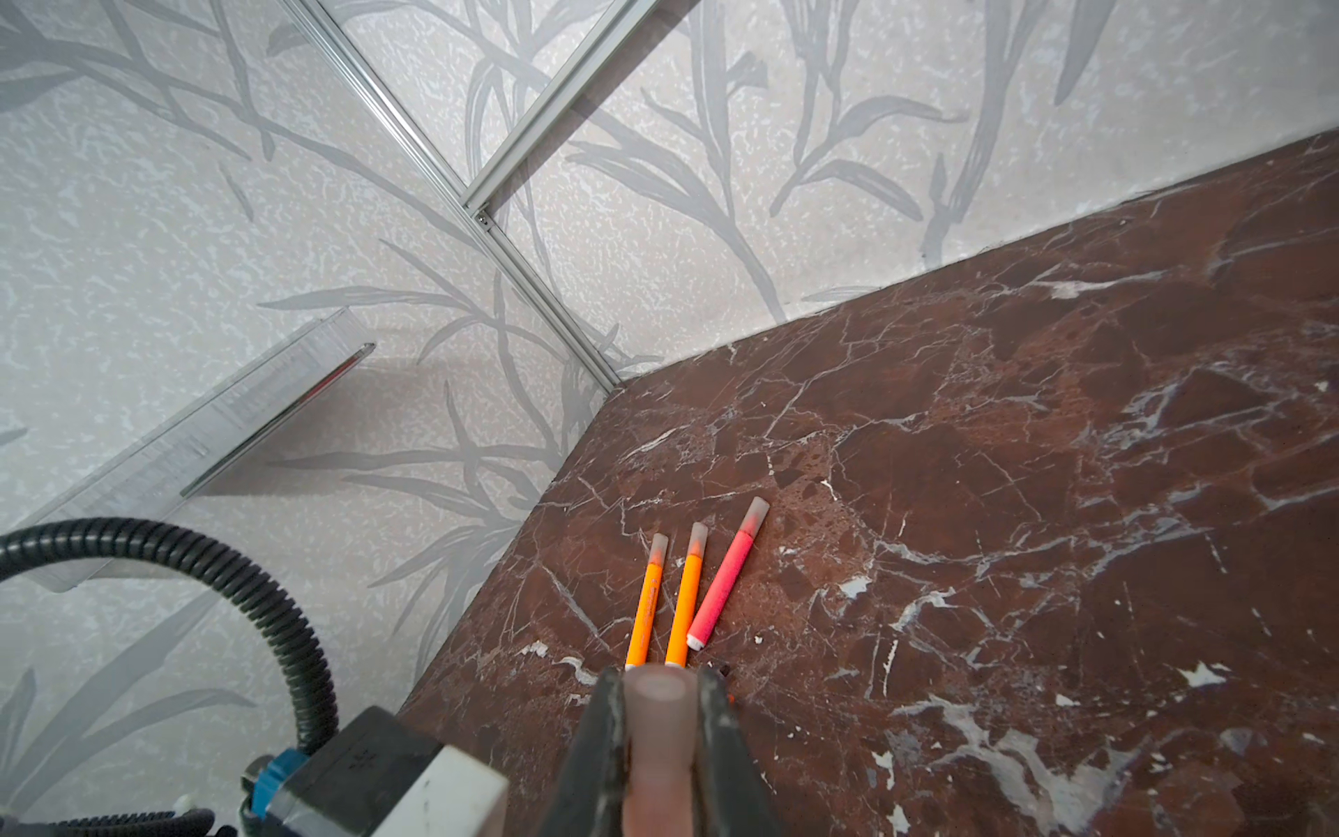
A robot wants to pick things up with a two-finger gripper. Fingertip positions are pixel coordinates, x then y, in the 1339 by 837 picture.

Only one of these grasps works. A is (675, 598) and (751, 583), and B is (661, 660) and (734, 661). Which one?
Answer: A

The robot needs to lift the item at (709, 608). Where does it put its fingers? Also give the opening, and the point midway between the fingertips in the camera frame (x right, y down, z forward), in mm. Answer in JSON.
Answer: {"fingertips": [[674, 595], [759, 571]], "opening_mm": 85, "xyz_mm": [54, 129, 404]}

